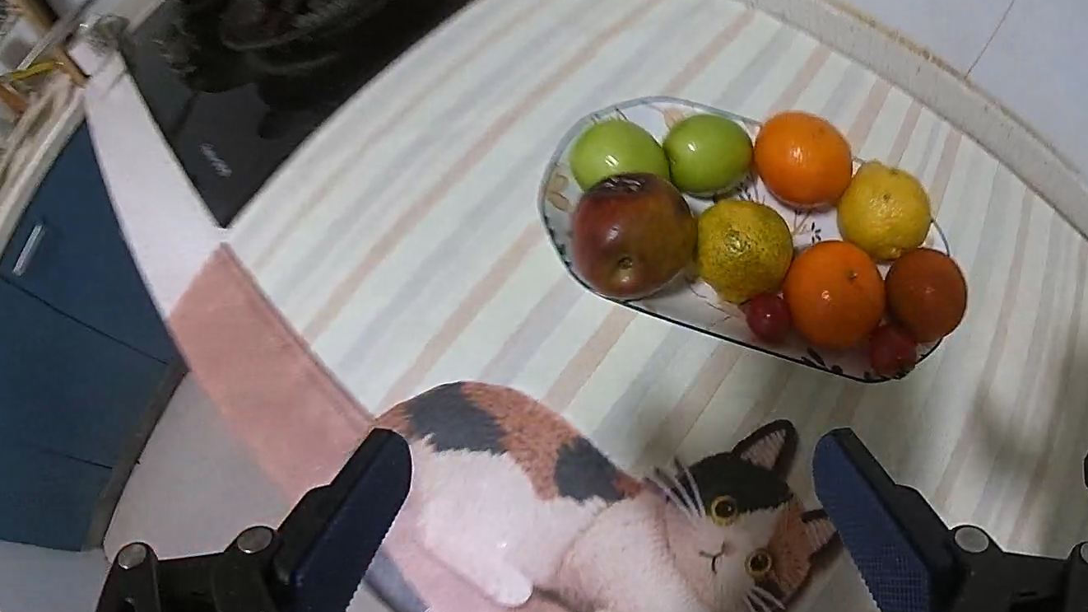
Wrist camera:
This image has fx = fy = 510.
[request] What's the depth of the cat-print mat seen at (606,502) in this frame? [centimetres]
[reply] 25.9 cm
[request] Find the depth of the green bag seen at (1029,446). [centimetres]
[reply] Not in view
[request] Give the pixel coordinates of a dark red apple.
[reply] (633,234)
[request] What's the depth of the patterned oval plate seen at (559,198) in this frame? [centimetres]
[reply] 30.5 cm
[request] Give the pixel coordinates of a yellow lemon.
[reply] (886,213)
